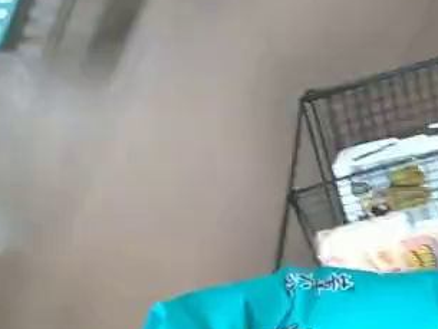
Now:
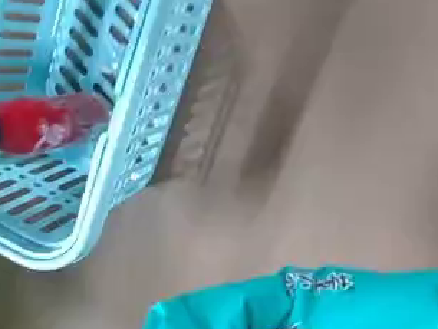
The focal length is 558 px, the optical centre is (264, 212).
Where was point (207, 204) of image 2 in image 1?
[56, 76]
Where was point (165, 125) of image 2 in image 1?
out of view
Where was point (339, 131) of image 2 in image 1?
[182, 13]
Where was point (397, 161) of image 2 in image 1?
[231, 48]
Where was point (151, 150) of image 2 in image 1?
out of view
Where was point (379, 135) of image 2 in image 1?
[217, 21]
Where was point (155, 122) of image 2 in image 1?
out of view
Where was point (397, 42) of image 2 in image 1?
out of view
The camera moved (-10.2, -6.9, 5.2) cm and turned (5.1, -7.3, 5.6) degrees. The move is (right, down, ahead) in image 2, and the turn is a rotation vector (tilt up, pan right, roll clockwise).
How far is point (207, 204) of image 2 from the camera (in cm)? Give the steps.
In image 1: (56, 76)
Lens distortion: small
Corrected for the turn = (56, 76) rotated by (-5.1, 7.3, -5.6) degrees = (127, 148)
Disparity in x = 127 - 207 = -80 px
Pixels from centre = 127 - 264 = -137 px
Depth = (focal length * move right - pixels from centre * move ahead) / disparity = (558 * (-10.2) - (-137) * 5.2) / (-80) = (-5691.6 - (-712.4)) / (-80) = -4979.2 / (-80) = 62.2 cm
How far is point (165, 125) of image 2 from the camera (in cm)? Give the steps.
In image 1: out of view, so can't triangulate
Depth by eye: about 58.3 cm
